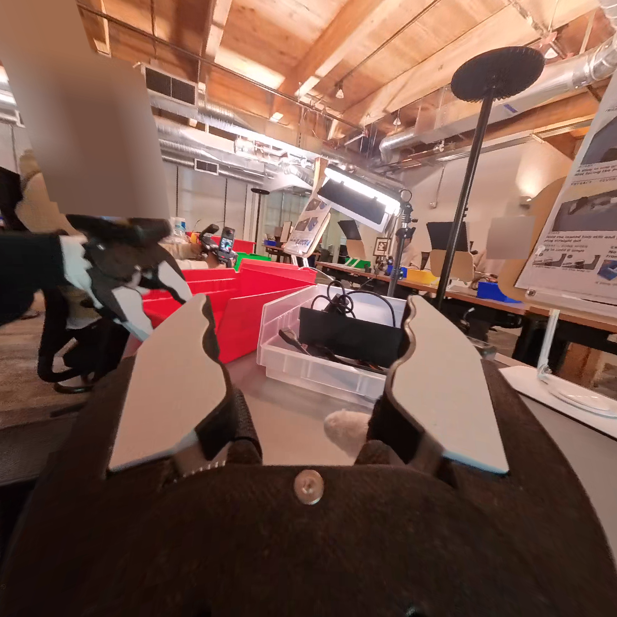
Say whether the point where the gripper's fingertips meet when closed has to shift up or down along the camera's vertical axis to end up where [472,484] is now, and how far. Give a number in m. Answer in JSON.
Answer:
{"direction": "down", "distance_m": 0.045}

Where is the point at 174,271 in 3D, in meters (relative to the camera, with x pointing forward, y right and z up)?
(0.369, -0.192, 0.053)

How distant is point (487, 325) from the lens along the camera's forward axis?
2.23 metres

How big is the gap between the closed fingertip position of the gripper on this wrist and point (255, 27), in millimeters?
4692

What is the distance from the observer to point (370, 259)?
4375 millimetres

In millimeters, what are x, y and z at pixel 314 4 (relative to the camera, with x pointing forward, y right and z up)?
(2807, 68, 3302)

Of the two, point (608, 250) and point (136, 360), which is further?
point (608, 250)

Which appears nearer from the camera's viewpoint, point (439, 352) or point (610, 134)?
point (439, 352)

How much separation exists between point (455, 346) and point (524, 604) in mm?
64

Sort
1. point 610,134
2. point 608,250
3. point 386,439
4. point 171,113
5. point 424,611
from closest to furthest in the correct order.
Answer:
point 424,611 < point 386,439 < point 608,250 < point 610,134 < point 171,113

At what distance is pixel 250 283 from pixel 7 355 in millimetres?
2022

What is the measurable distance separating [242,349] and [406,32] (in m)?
4.34

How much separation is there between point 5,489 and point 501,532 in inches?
14.83

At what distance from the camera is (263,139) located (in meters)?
4.48

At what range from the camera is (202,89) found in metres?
3.78

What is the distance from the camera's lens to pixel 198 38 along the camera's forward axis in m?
3.43

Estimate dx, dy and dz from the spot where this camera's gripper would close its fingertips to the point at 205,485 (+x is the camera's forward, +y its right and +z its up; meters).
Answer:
(-0.095, -0.020, -0.042)

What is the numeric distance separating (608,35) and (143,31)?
4.94 meters

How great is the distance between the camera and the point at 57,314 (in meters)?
0.80

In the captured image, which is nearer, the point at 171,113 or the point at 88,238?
the point at 88,238

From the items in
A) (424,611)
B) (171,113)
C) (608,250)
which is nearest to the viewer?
(424,611)

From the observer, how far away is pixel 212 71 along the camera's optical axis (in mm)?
3962

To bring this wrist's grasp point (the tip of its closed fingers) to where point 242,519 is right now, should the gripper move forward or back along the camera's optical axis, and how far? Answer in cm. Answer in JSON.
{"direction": "back", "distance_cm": 9.9}

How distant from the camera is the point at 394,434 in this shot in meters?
0.07

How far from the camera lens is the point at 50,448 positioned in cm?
26.7

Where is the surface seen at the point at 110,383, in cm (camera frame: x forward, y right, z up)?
(7.6, -5.8, -2.2)

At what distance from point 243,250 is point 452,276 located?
5.374ft
